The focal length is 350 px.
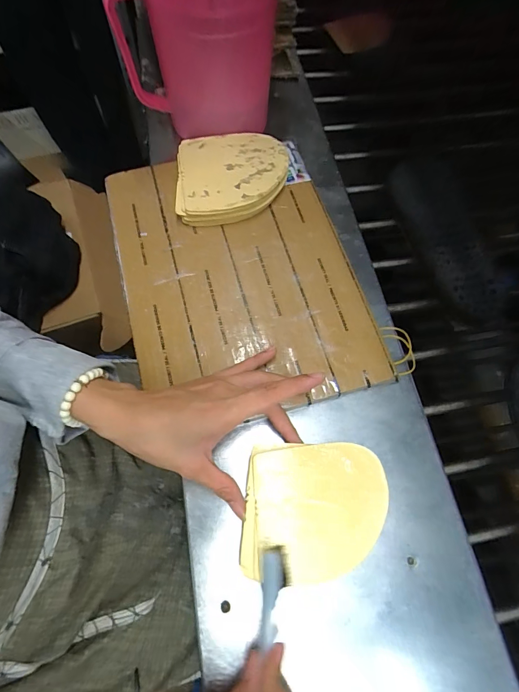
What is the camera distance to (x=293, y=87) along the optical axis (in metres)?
0.505

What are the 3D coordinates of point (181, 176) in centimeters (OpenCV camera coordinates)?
(-8.9, -19.5, 40.1)

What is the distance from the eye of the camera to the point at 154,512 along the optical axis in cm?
42.1

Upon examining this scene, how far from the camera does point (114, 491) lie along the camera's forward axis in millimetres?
389

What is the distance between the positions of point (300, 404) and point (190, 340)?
12.5 cm

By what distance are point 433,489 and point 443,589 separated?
0.077 meters

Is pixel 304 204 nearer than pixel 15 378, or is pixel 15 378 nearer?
pixel 15 378

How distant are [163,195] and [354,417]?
33.3 centimetres

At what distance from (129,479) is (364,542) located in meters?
0.279

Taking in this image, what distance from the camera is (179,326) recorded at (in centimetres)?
35.5

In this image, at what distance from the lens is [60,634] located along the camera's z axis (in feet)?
1.074

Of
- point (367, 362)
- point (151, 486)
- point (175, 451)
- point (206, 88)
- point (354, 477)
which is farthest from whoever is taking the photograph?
point (151, 486)

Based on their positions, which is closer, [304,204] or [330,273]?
[330,273]

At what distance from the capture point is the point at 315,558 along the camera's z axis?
27.8 cm

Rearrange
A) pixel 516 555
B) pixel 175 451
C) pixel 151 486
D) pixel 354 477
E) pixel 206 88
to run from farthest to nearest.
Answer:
1. pixel 516 555
2. pixel 151 486
3. pixel 206 88
4. pixel 354 477
5. pixel 175 451

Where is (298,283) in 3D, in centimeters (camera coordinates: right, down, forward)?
(4.2, -6.8, 37.8)

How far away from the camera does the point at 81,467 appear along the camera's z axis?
13.76 inches

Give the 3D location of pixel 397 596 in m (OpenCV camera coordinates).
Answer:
(0.113, 0.206, 0.287)

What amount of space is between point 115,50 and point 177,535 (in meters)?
0.710

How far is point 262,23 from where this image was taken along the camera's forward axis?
1.102ft

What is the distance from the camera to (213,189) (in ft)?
1.279

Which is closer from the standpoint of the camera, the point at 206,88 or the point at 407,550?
the point at 407,550

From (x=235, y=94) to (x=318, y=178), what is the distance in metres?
0.136
